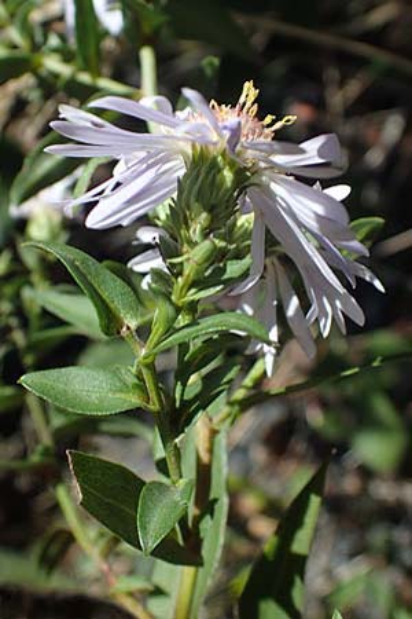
What depth would a depth sensor at the camera report for the point at <247, 222>? Roughly is fine.
Answer: about 6 in
I'd like the distance from the camera to the green leaf at <118, 502>. Roughly is fine.
Answer: about 6 in
Find the depth of the point at <210, 216>. Roughly is fine.
Answer: about 6 in
what depth is the yellow flower center at
Roughly is fine.
Answer: about 7 in
Depth of the pale lavender petal at <113, 136> from the viewer? Roughly is fine.
Answer: about 6 in
Find the depth of the point at <294, 211>. Roughly is fine.
Answer: about 6 in
